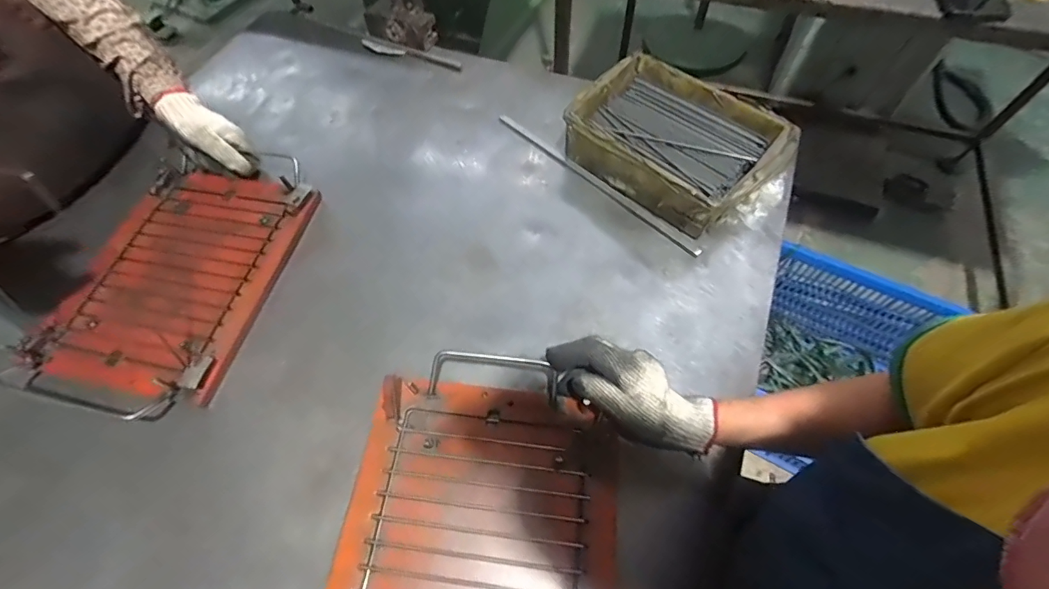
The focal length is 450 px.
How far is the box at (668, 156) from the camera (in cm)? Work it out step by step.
Endpoints: (589, 85), (760, 189)
Physical span ≈ 26.6 cm
Span in the image = √((760 - 589)² + (189 - 85)²) = 200 px
Depth = focal length · physical span / span in the image = 450 · 26.6 / 200 = 59.9 cm
